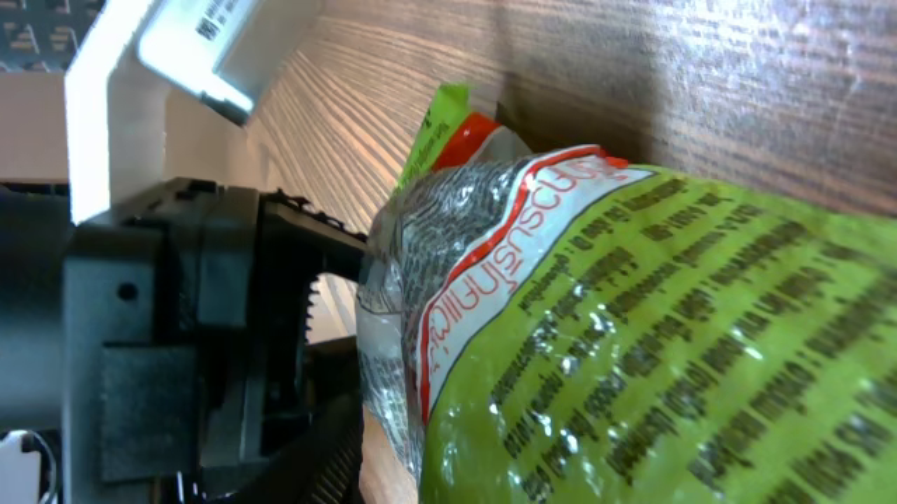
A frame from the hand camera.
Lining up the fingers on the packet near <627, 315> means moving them 24 mm to the right and 38 mm up.
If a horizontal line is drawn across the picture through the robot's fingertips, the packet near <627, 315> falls above it.
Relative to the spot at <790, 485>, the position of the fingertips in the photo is higher.
